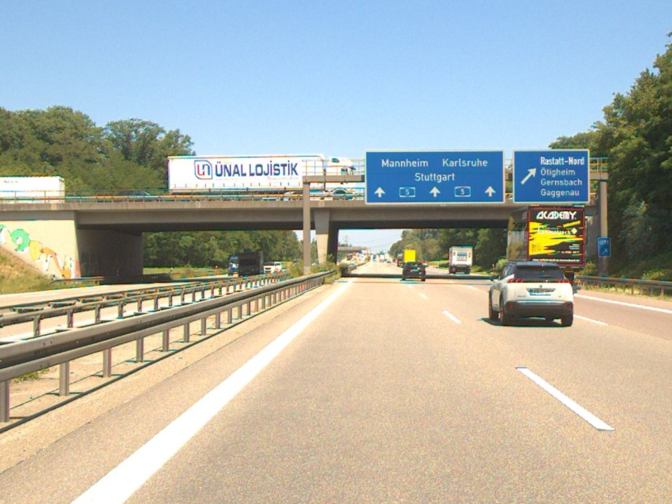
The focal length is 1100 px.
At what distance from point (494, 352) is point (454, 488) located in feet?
37.6

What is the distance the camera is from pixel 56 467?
327 inches

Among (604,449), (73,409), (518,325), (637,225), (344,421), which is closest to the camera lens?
(604,449)

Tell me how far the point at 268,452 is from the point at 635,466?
2.85m

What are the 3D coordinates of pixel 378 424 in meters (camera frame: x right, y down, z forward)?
(0.40, 1.54, 10.26)

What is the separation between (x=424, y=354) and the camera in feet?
58.6

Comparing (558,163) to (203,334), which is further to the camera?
(558,163)

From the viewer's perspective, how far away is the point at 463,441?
9277mm

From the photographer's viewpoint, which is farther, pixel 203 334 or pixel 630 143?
pixel 630 143

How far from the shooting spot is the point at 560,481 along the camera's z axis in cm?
756

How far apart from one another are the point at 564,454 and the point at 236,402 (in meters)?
4.32

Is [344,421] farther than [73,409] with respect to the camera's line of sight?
No

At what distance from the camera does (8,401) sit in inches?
481

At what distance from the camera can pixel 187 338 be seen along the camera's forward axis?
20.5 m

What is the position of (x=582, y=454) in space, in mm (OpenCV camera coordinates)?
(1960, 1537, 8622)

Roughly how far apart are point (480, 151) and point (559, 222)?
27373 millimetres

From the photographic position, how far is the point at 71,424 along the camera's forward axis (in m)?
10.3

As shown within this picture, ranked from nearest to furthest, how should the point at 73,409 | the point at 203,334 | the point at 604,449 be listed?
the point at 604,449, the point at 73,409, the point at 203,334

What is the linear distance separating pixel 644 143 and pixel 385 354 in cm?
5986

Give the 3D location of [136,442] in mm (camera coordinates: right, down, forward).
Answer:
(-1654, 1515, 9279)

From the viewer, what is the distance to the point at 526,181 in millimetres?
74186

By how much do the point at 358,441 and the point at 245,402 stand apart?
2.78 meters

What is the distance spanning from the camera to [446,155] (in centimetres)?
7446
